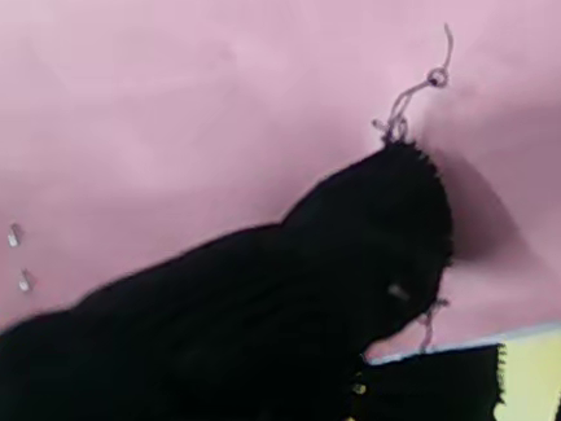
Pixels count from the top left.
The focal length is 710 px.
Give me the range from the camera to the point at (460,99). Tell me briefly.
Approximately 4.9 in.
i need the depth for the pink paper at (363,20)
Tell me briefly.
It's roughly 5.4 in from the lens.
Find the distance between the pink paper at (363,20) and the point at (125,17). Tell me briefly.
Roughly 2.0 in.
